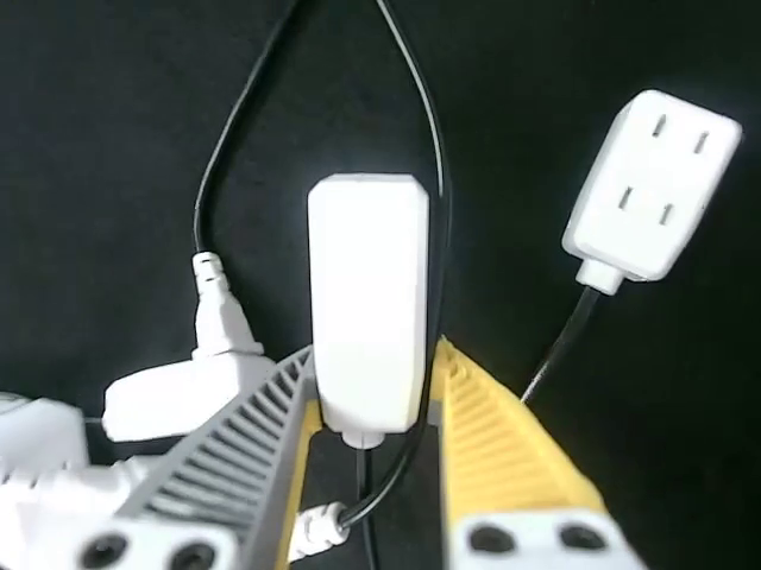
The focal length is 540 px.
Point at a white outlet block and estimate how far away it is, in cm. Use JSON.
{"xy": [648, 191], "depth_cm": 15.5}
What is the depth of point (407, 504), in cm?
18.8
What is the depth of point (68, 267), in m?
0.203
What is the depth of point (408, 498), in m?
0.188
